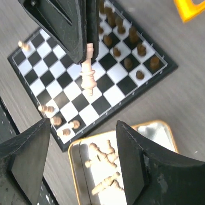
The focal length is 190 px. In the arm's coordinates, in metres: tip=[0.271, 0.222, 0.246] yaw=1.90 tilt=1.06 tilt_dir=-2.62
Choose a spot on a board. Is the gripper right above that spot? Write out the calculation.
Board: at (167, 65)
Where the gripper would land: (122, 127)
Gap right in the picture ≈ 0.090 m
Gap up in the picture ≈ 0.114 m
Picture right, in the arm's axes = (cos(yaw), sin(yaw)) = (cos(1.90), sin(1.90)) = (-0.323, 0.946)
Picture up, in the arm's axes = (-sin(yaw), cos(yaw)) = (-0.946, -0.323)
Move = gap right × picture right + gap up × picture up = 0.090 × (-0.323, 0.946) + 0.114 × (-0.946, -0.323) = (-0.137, 0.048) m
Target = tip + move = (0.271, 0.222) + (-0.137, 0.048) = (0.134, 0.270) m
Length of the move = √((-0.137)² + 0.048²) = 0.145 m
Lined up (within 0.02 m)? 0.145 ≥ 0.02, so no
